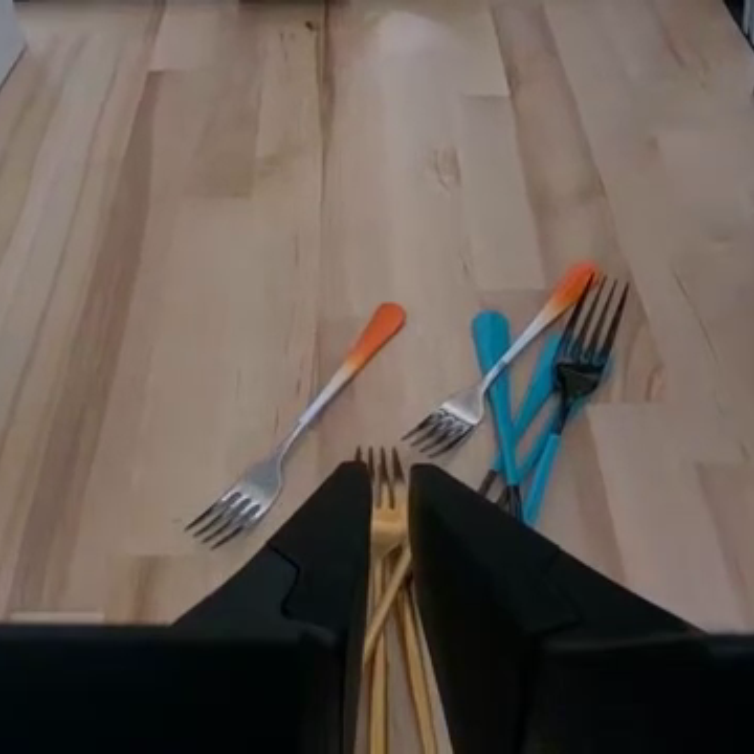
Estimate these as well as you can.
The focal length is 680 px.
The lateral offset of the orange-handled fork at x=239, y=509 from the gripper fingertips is 56 millimetres to the left.
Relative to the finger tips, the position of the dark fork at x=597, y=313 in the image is higher.
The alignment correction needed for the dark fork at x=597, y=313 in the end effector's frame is 137 millimetres to the right and 37 millimetres down.
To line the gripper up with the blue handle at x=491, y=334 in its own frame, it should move 75 millimetres to the right and 46 millimetres down.
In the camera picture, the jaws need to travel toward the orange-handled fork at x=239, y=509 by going down.
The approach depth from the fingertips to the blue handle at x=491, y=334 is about 265 millimetres.
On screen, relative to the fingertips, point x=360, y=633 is lower.
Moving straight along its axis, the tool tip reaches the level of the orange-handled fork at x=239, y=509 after 187 millimetres.
